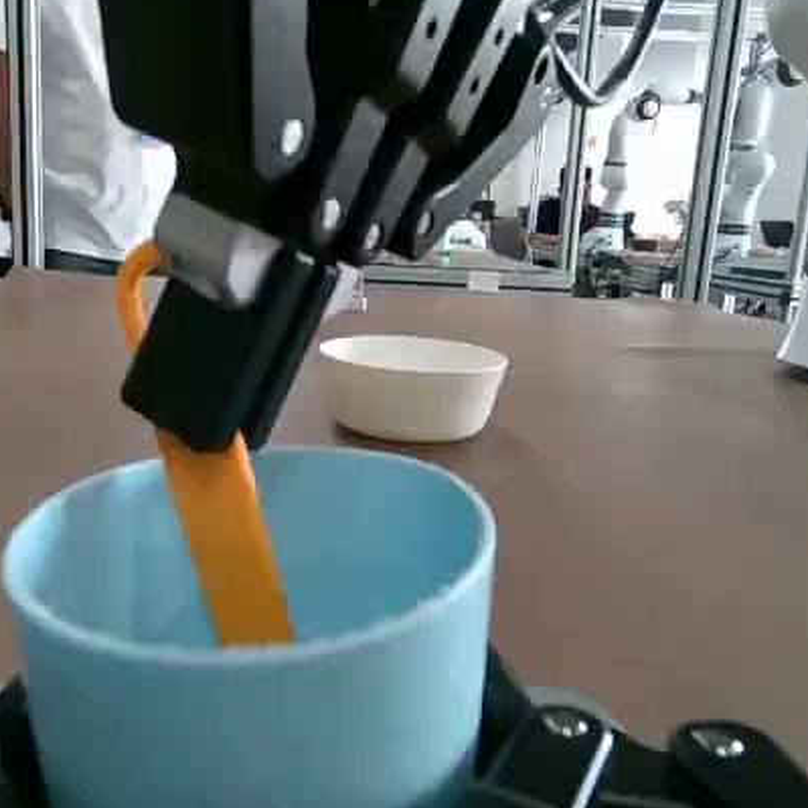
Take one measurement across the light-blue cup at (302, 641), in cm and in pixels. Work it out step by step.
True span ≈ 5.9 cm
Edge pixels: (21, 641), (487, 641)
Span in pixels = 487 - 21 = 466 px
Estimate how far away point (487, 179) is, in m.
0.160
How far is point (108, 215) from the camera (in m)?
1.495
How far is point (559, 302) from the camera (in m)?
1.279
